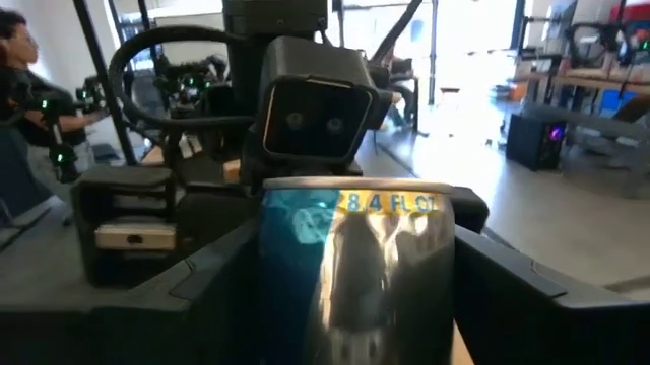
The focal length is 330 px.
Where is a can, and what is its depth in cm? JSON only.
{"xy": [358, 231], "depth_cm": 7.9}
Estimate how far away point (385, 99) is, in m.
0.16
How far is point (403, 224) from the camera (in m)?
0.08
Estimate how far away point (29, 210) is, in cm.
275.2
